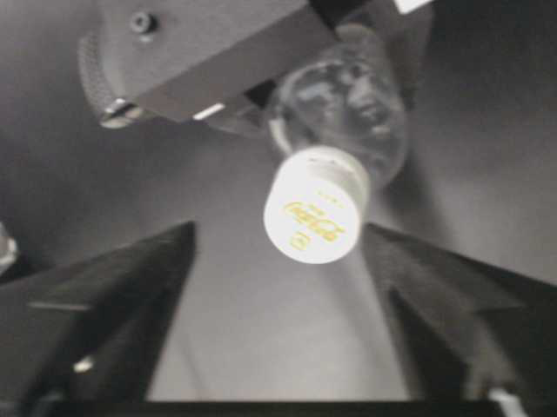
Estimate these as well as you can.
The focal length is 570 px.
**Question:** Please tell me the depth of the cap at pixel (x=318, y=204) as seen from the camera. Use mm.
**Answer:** Around 169 millimeters.

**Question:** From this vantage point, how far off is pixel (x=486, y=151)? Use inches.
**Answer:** Around 14.1 inches.

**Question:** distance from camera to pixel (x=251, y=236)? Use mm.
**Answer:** Around 417 millimeters.

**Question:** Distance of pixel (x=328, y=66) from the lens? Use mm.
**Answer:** Around 225 millimeters.

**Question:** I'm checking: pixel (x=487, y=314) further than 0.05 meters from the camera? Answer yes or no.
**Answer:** Yes.

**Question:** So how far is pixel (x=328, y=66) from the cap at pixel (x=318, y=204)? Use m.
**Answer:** Around 0.080 meters.

